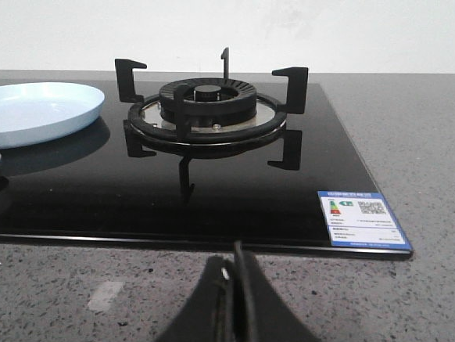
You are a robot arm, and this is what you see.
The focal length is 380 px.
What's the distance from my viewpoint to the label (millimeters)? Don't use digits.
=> two hundred fifty-four millimetres
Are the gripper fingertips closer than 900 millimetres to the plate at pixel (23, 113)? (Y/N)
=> Y
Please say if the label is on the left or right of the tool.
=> right
